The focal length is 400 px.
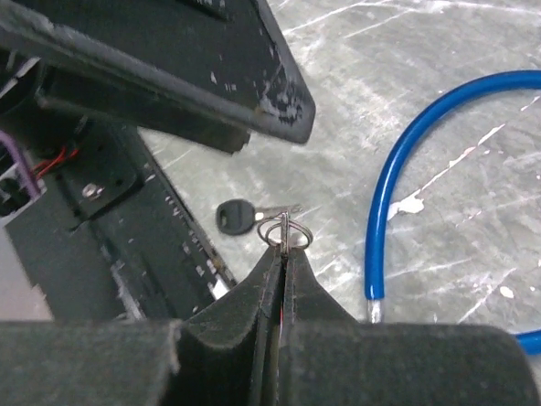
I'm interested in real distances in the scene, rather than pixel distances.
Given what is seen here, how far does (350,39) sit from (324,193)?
138 millimetres

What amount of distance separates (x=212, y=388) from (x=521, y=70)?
32.4cm

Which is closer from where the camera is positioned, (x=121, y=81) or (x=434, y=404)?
(x=434, y=404)

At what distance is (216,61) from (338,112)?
22.3 centimetres

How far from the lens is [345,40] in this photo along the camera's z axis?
0.327 metres

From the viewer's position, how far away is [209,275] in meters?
0.285

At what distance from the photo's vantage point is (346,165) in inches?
11.35

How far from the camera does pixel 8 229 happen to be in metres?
0.340

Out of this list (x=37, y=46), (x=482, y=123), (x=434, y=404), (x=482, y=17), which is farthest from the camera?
(x=482, y=17)

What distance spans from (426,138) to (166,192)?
20.1 cm

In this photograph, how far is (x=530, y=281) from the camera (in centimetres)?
23.1

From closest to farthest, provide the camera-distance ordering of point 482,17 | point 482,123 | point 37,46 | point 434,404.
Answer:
point 434,404, point 37,46, point 482,123, point 482,17

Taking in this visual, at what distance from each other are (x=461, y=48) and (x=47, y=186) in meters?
0.352

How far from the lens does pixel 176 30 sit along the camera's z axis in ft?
0.301

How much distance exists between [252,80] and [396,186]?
197 mm

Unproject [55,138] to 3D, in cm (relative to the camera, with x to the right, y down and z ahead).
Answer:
(-17.3, -5.2, 33.4)

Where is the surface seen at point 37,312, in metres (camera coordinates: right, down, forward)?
(-0.173, 0.081, 0.307)

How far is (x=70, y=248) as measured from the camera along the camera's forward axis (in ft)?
1.040

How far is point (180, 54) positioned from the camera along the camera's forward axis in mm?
92

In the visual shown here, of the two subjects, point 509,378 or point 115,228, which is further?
point 115,228

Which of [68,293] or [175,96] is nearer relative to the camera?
[175,96]

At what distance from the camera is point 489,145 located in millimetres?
266

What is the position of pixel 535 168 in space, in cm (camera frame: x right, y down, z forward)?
(17.9, -2.3, 25.2)
